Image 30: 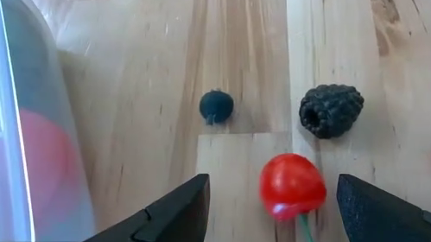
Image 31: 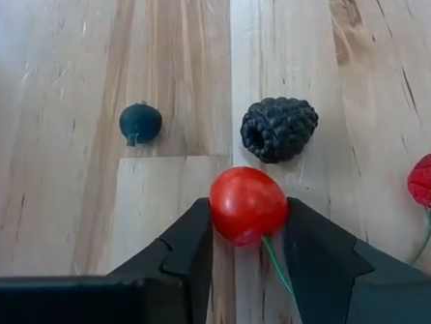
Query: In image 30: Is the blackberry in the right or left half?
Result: right
